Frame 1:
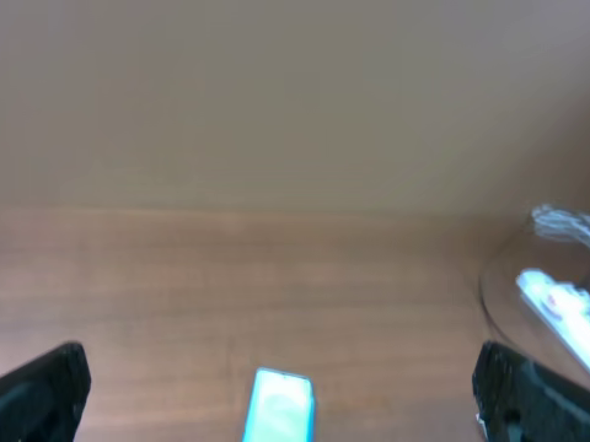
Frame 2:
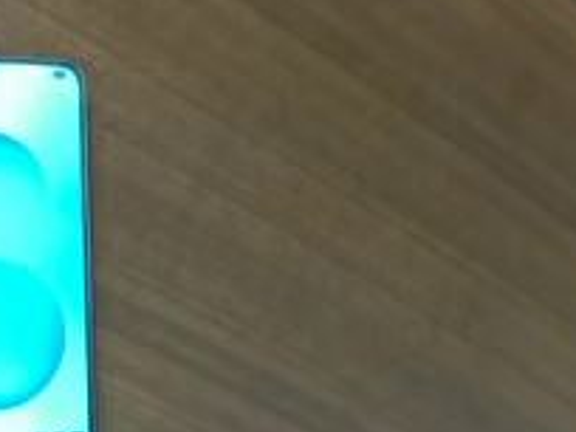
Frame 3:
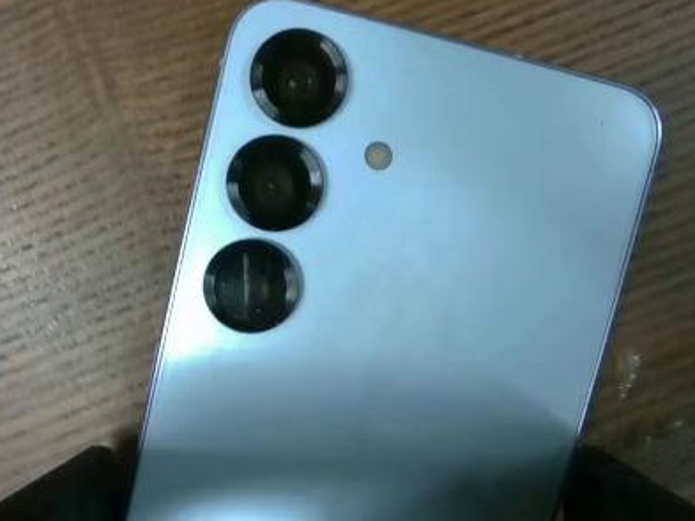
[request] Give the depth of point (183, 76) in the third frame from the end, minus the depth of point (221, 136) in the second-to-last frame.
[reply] 216 mm
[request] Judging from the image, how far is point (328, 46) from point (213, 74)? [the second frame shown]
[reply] Approximately 54 mm
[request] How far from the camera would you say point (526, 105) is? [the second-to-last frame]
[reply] Approximately 431 mm
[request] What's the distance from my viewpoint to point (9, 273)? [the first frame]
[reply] Approximately 540 mm
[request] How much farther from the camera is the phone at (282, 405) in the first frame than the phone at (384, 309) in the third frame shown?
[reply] 362 mm
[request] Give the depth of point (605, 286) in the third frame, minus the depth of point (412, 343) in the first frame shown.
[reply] -476 mm
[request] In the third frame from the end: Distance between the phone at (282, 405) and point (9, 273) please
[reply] Approximately 417 mm
